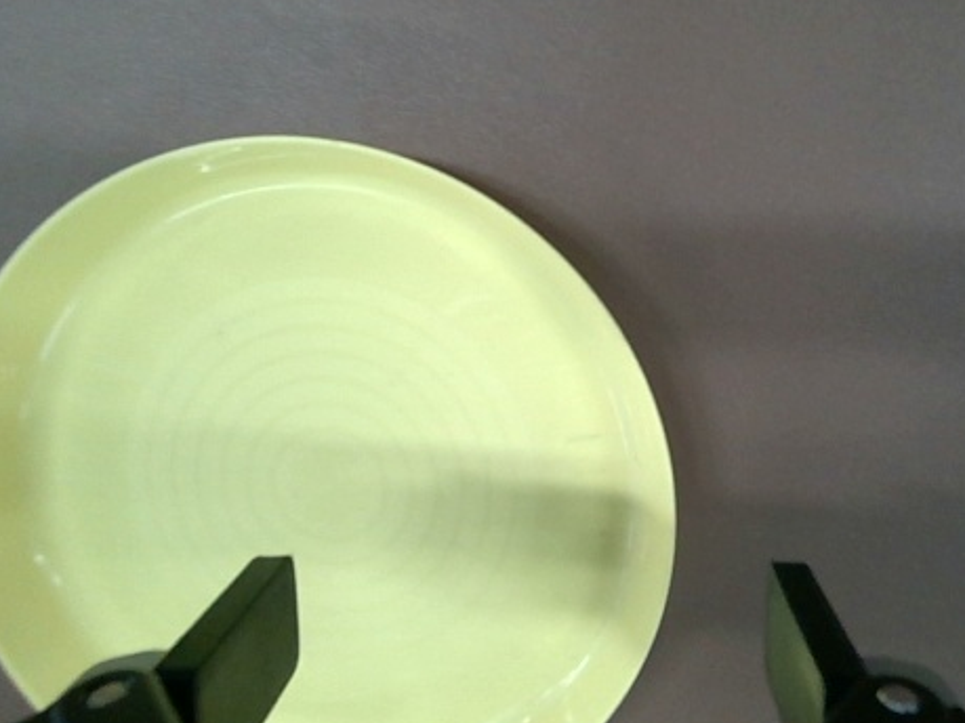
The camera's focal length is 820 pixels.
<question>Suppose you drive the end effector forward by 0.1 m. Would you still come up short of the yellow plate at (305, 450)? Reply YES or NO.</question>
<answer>NO</answer>
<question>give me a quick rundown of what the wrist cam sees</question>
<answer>A round, shiny yellow-green plate with faint concentric rings sits on a plain grey-brown surface, partly cut off by the left and bottom edges of the frame. Two dark gripper fingers come in from the bottom, the left one over the plate and the right one beyond its rim. The plate looks empty, with a shadow falling across it.</answer>
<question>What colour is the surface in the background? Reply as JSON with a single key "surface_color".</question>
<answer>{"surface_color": "grey"}</answer>
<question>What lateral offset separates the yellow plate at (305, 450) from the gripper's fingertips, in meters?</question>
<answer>0.064 m left</answer>
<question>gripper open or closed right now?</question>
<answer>Open, jaws apart.</answer>
